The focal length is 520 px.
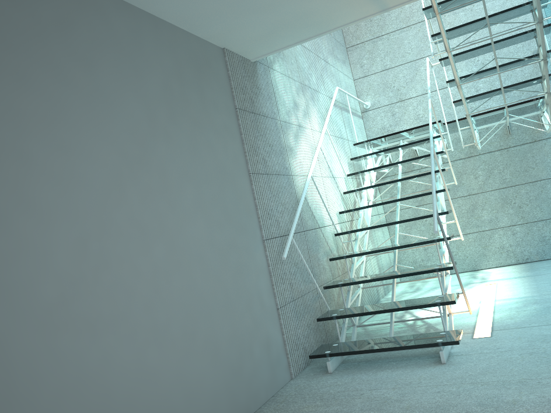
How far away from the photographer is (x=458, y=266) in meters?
5.73

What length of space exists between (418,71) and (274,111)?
286cm

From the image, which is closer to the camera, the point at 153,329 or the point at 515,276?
the point at 153,329

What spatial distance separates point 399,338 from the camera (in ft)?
9.77

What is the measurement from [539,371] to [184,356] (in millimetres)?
1553

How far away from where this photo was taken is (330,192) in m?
4.38

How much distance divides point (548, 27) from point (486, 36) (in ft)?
5.53

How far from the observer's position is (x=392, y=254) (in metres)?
5.94

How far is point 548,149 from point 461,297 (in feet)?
6.76

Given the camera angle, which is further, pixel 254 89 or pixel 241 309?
pixel 254 89

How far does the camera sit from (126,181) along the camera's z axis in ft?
6.76

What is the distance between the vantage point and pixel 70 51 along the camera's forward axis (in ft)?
6.31

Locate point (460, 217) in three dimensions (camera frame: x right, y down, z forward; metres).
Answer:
(2.02, 0.12, 5.69)

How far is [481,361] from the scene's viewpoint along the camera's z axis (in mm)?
2620

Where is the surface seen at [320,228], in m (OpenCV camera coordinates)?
(0.34, 0.17, 3.96)

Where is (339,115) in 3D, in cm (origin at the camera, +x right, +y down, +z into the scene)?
(64, -91, 519)

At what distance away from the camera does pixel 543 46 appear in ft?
12.4

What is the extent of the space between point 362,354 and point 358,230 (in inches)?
39.8

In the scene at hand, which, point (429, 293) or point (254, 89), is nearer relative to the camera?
point (254, 89)

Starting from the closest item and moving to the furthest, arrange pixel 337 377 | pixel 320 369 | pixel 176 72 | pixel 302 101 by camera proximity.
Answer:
pixel 176 72
pixel 337 377
pixel 320 369
pixel 302 101

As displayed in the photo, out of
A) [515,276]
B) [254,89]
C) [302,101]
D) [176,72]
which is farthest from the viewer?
[515,276]

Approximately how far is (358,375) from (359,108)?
3.88m

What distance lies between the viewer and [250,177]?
307 centimetres
